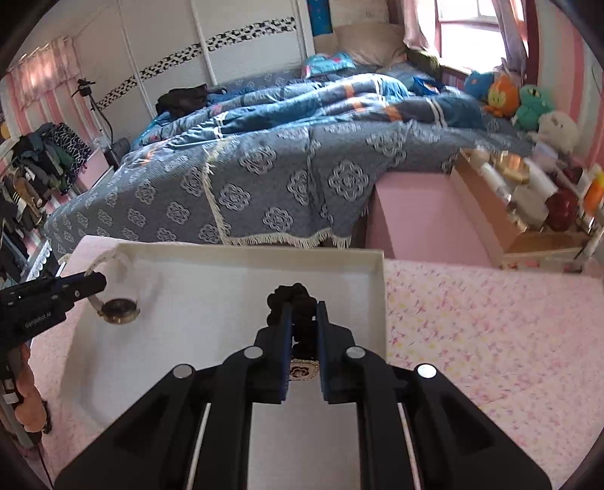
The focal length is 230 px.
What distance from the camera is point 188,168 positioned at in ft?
1.621

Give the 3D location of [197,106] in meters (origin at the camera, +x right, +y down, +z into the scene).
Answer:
(-0.860, -1.154, 1.504)

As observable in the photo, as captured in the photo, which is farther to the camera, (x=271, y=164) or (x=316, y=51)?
(x=316, y=51)

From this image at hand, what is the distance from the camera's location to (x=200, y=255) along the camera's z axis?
22.8 centimetres

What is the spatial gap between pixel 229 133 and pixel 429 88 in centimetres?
119.5

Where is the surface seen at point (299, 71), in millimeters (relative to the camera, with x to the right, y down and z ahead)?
(-25, -1528, 1594)

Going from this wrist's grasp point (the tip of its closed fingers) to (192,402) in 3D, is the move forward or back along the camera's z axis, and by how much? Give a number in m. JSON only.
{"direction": "back", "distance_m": 0.074}

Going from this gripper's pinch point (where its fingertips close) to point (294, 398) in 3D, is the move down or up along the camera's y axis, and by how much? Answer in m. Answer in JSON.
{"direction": "down", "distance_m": 0.077}

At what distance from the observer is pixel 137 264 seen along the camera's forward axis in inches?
10.13

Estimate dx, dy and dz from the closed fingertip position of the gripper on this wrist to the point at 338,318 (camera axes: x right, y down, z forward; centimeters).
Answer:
(2.8, 2.2, 5.7)

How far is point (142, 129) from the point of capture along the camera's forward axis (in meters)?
2.152

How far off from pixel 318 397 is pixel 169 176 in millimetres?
578

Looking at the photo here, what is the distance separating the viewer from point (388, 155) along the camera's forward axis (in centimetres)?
41.7

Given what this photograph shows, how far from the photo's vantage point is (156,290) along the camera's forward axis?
0.229 meters

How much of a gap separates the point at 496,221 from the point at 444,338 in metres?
0.243

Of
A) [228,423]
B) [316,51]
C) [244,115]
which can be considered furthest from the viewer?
[316,51]

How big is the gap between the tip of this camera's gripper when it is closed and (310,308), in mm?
13

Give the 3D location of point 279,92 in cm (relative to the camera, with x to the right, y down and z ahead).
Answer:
(-12.3, -82.3, 102.9)

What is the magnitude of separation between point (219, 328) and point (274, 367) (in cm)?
13.9

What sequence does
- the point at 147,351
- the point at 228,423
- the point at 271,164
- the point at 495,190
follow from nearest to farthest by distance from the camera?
the point at 228,423 → the point at 147,351 → the point at 495,190 → the point at 271,164

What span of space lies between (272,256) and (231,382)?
15.2cm

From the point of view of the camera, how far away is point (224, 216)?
1.897 feet

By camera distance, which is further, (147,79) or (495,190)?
(147,79)

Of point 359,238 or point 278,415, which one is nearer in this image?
point 278,415

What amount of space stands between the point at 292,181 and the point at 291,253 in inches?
12.94

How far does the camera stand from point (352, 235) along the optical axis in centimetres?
52.8

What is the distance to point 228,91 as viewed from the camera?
67.00 inches
